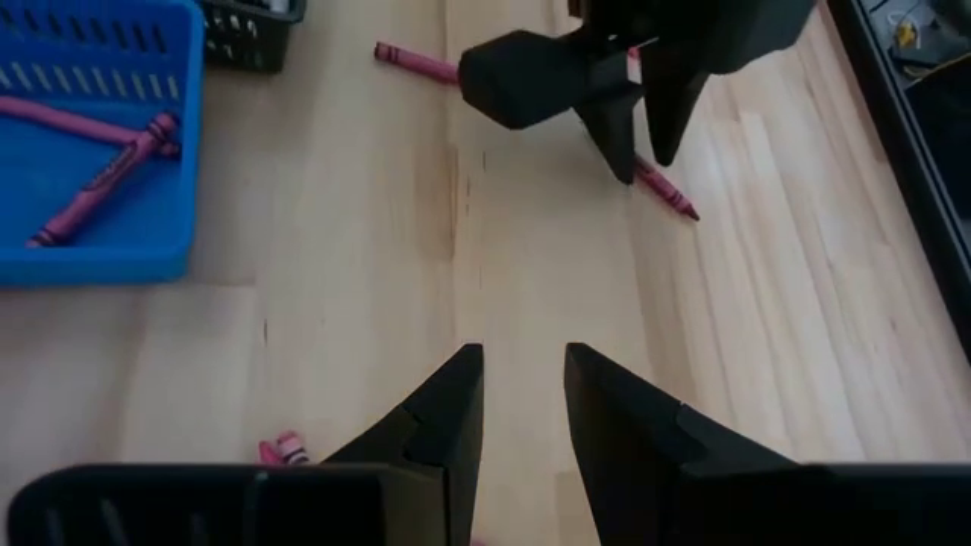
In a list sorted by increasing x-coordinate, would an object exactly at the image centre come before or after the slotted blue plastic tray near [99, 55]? after
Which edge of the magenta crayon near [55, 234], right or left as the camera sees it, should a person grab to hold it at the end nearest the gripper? right
